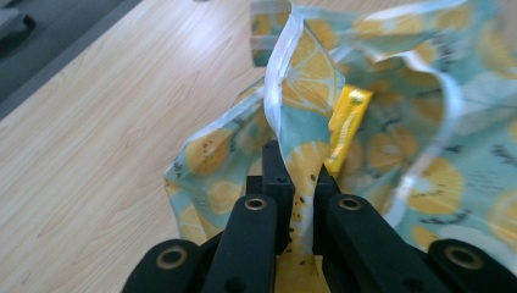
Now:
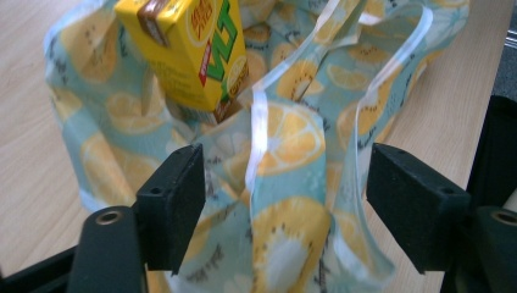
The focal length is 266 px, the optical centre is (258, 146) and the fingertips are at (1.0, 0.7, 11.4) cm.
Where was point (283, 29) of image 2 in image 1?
[381, 118]
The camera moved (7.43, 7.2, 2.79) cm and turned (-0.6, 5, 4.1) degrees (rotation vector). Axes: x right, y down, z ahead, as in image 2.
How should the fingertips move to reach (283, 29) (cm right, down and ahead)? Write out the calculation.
Match in image 1: (381, 118)
Lens distortion: small
Without the rotation = (381, 118) rotated by (0.6, -5, -4.1) degrees = (352, 109)
Parallax in y = 109 - 29 = 80 px
Pixels from centre = 109 - 146 = -37 px
Depth = (focal length × move down - pixels from centre × move ahead) / parallax = (266 × 7.2 - (-37) × 2.79) / 80 = (1915.2 - (-103.23)) / 80 = 2018.43 / 80 = 25.2 cm
Right of the camera = (x - centre x) × depth / focal length = (283 - 258) × 25.2 / 266 = 2.4 cm
Down from the camera = (y - centre y) × depth / focal length = (29 - 146) × 25.2 / 266 = -11.1 cm
Offset = (right, down, depth) - fingertips = (2.4, -11.1, 25.2) - (1.0, 0.7, 11.4) = (1.4, -11.8, 13.8) cm
Between the fingers? no
